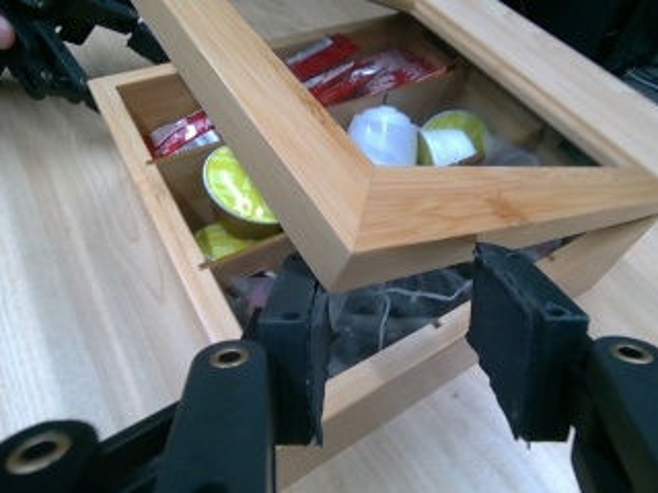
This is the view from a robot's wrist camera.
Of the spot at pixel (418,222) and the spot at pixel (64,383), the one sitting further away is the spot at pixel (64,383).
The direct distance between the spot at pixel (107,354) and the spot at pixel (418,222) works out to 20.0 cm.
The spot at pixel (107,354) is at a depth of 24.0 cm.
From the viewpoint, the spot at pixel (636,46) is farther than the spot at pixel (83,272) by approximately 125.0 cm.
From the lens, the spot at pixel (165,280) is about 26.8 cm away.
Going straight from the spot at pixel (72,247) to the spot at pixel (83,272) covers 2.1 cm.
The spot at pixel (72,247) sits 27.9 cm from the camera.
